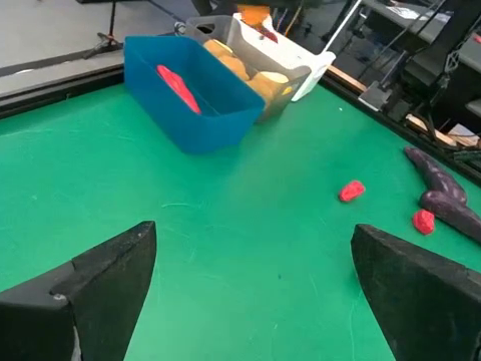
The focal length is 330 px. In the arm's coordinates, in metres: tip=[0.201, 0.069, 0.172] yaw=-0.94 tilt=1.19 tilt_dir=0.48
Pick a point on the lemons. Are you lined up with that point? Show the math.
Lemons: pixel (242, 74)
Where the gripper would land, going straight down: below the image
Error right in the image ≈ 0.074 m
Error up in the image ≈ 0.414 m
Image right, in the arm's axes = (cos(yaw), sin(yaw)) = (cos(-0.94), sin(-0.94)) = (0.590, -0.808)
Image up, in the arm's axes = (-sin(yaw), cos(yaw)) = (0.808, 0.590)
Move = error right × image right + error up × image up = 0.074 × (0.590, -0.808) + 0.414 × (0.808, 0.590) = (0.378, 0.184) m
Goal = tip + move = (0.201, 0.069) + (0.378, 0.184) = (0.579, 0.253) m
Distance to move = √(0.378² + 0.184²) = 0.420 m
Lined up (within 0.02 m)? 0.420 ≥ 0.02, so no
